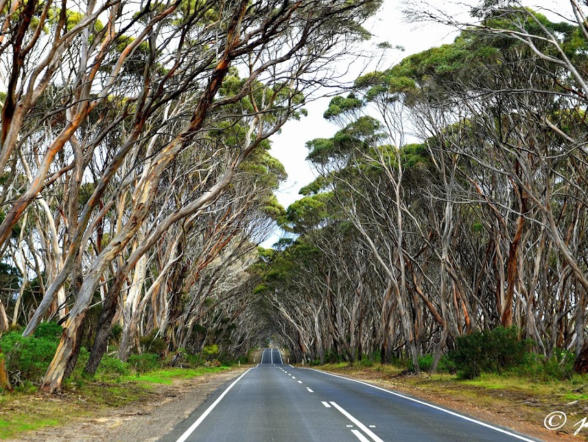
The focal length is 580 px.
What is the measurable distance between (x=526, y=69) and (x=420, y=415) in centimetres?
1148

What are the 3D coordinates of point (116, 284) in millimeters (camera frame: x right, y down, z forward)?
(-4489, 1596, 14873)

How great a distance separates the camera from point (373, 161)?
2792 cm

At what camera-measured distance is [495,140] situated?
1823 cm

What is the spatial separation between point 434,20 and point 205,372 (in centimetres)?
2944

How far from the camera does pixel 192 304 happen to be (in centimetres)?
3506

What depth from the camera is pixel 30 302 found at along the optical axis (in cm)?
4087

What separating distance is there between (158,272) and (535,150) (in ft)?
58.7

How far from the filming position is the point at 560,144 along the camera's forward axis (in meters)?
20.6

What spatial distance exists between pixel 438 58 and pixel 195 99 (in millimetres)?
8790

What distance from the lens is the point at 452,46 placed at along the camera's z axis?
20.8m

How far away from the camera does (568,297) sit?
28678 mm

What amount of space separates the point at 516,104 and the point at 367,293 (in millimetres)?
30531

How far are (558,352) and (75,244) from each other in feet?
56.3

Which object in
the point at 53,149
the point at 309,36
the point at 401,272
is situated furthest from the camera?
the point at 401,272

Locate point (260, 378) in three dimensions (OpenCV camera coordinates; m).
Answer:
(-1.68, 7.89, 29.39)

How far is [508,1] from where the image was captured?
14567mm

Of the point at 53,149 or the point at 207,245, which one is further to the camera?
the point at 207,245

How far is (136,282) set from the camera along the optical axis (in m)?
23.4

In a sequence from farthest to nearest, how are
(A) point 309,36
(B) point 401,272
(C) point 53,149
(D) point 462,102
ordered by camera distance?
(B) point 401,272, (D) point 462,102, (A) point 309,36, (C) point 53,149

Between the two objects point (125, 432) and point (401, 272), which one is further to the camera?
point (401, 272)

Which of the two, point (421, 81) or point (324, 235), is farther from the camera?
point (324, 235)

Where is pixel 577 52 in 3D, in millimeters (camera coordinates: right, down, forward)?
(8892, -5275, 18128)
